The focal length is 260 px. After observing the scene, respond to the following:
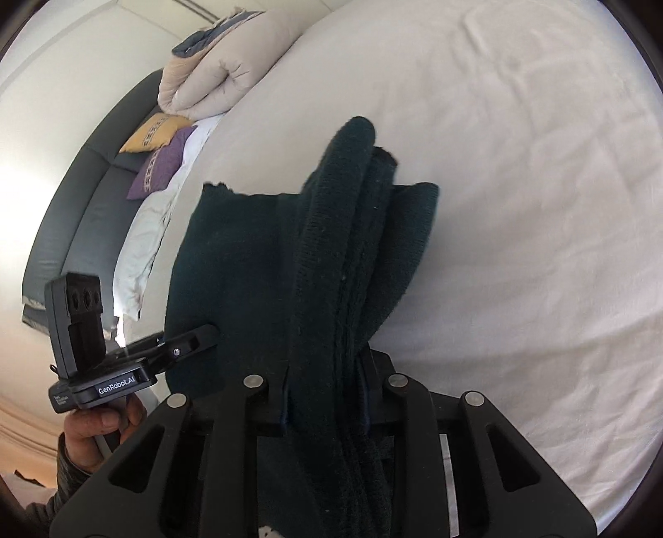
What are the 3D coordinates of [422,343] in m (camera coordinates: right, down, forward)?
(0.082, 0.067, 0.208)

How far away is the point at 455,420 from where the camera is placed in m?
0.066

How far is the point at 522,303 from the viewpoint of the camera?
16.8cm

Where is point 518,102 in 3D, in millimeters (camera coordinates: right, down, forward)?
(246, -214, 214)

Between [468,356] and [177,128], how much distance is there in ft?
5.511

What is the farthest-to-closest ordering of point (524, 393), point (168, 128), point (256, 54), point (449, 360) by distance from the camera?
point (168, 128) → point (256, 54) → point (449, 360) → point (524, 393)

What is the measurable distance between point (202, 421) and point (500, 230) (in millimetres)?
253

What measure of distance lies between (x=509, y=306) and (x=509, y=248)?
0.172 ft

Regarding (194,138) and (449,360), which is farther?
(194,138)

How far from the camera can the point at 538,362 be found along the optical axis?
142mm

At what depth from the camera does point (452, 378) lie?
17.9 cm

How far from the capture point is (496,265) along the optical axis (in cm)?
19.3

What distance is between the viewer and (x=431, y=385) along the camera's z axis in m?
0.187

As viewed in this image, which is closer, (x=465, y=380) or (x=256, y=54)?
(x=465, y=380)

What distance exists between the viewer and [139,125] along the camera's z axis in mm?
1307

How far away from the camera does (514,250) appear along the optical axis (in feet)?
0.607

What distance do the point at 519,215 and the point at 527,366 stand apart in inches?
5.30
